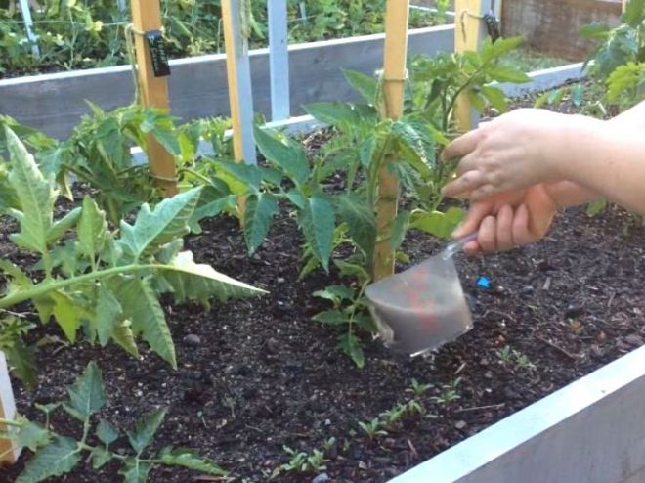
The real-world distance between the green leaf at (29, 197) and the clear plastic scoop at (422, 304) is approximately 0.49 m.
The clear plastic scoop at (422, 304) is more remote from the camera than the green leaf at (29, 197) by 0.34 m.
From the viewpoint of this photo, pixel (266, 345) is 1.42 m away.
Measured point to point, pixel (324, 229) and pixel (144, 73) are 0.31 m apart.
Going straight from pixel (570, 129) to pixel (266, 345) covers 0.45 m.
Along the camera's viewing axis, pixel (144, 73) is 1.46 m out.
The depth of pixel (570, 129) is 1.16 m.
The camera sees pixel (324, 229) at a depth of 1.31 m.
